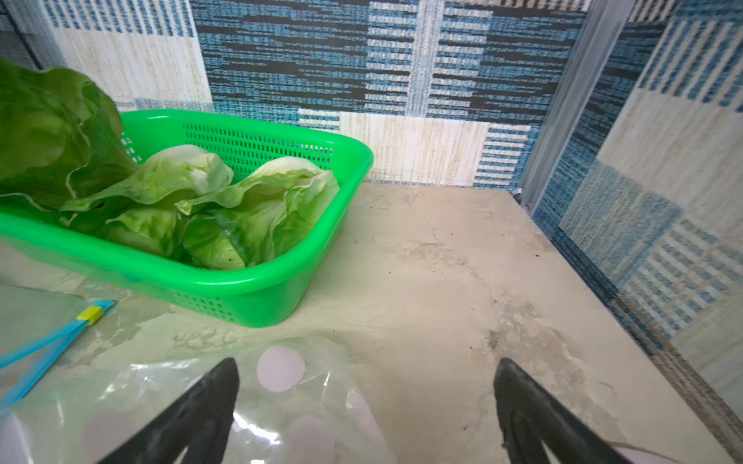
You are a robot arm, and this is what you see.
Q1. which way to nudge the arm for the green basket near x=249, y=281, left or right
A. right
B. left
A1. B. left

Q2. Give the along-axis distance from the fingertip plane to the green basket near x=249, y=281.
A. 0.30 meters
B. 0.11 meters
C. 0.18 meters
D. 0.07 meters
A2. D. 0.07 meters

